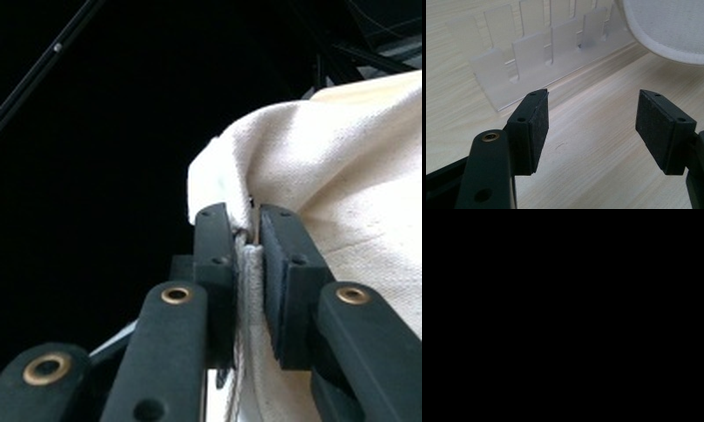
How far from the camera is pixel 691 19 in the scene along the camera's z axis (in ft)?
0.543

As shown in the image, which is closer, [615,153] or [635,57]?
[615,153]

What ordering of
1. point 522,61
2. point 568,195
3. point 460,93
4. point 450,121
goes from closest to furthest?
point 568,195 → point 522,61 → point 450,121 → point 460,93

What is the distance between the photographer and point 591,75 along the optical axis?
228mm

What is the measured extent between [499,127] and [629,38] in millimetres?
201

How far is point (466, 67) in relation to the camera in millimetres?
245

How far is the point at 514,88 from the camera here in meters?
0.191

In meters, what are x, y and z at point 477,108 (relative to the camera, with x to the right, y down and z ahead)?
(-0.090, 0.005, 0.205)

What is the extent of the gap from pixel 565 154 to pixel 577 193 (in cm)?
3.5

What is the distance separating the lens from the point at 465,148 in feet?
0.581

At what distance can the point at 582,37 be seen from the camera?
200 millimetres

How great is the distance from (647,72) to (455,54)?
0.251m

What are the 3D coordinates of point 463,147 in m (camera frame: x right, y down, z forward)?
(-0.091, 0.039, 0.178)

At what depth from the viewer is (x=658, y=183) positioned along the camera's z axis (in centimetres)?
14.8

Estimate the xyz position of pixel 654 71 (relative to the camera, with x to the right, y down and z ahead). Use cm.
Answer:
(11.2, -4.0, 22.7)

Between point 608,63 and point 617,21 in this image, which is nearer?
point 617,21

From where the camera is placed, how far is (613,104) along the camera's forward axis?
199 millimetres

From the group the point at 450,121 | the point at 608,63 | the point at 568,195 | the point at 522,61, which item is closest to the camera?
the point at 568,195

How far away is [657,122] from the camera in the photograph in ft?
0.272

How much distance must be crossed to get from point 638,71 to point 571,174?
149 millimetres

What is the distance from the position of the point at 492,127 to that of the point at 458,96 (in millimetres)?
61

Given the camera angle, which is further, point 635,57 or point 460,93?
point 635,57

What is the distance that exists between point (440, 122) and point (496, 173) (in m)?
0.174
